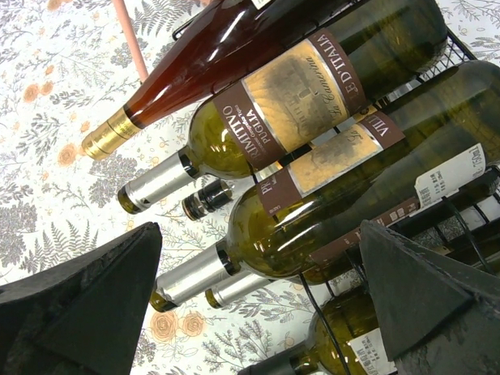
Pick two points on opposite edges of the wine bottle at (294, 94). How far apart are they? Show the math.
Actual size ~ 29.2 cm
Edge pixels: (120, 203), (437, 7)
Size in pixels = sqrt((437 - 120)**2 + (203 - 7)**2) = 373 px
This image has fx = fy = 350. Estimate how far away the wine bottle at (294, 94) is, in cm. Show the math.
Depth = focal length * actual size / size in pixels = 350 * 29.2 / 373 = 27.4 cm
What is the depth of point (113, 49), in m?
0.601
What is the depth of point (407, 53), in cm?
25.3
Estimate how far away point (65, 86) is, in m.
0.619
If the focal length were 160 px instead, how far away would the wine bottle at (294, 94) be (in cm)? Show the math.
Depth = focal length * actual size / size in pixels = 160 * 29.2 / 373 = 12.5 cm
